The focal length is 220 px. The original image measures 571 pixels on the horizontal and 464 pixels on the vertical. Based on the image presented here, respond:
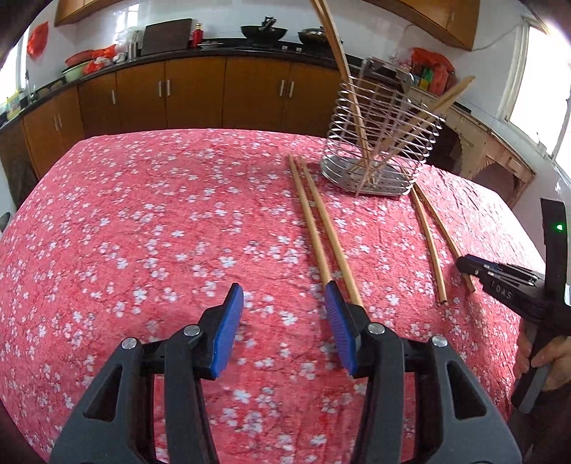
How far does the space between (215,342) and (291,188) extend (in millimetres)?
200

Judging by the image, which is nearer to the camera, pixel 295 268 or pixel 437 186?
pixel 295 268

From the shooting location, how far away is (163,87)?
3.159 feet

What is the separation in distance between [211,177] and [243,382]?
211 millimetres

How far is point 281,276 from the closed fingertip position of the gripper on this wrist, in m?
0.036

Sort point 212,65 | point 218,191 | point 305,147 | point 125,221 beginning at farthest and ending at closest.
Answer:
point 212,65 > point 305,147 > point 218,191 > point 125,221

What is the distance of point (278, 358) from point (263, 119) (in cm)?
138.3

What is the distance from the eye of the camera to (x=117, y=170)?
22.6 centimetres

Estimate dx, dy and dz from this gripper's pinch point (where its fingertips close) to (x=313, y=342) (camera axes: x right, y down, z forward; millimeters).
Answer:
(19, 40, 4)

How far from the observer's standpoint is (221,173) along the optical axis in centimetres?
24.7

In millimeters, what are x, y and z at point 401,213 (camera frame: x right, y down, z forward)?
(149, -23, 254)

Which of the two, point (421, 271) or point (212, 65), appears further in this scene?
point (212, 65)

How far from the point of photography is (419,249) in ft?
0.700

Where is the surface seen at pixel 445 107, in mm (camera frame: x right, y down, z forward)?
(218, -168, 202)

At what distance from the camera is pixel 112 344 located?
0.332ft

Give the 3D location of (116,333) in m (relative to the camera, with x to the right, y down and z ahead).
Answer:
(-0.117, 0.071, 0.107)

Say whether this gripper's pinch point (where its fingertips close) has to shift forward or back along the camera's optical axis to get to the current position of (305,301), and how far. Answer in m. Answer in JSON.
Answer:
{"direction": "forward", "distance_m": 0.025}

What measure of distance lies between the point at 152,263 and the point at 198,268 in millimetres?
41

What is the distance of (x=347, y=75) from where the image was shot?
0.587 ft

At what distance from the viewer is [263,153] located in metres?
0.292

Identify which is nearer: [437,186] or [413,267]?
[413,267]

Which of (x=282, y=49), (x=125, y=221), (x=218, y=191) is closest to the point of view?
(x=125, y=221)

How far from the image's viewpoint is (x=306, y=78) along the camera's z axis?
106.5 centimetres

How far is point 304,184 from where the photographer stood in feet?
0.841

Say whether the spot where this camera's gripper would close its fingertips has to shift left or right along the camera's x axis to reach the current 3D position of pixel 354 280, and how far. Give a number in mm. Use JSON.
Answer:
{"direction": "right", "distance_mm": 59}

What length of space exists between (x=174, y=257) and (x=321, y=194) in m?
0.169

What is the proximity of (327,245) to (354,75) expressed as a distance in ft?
4.457
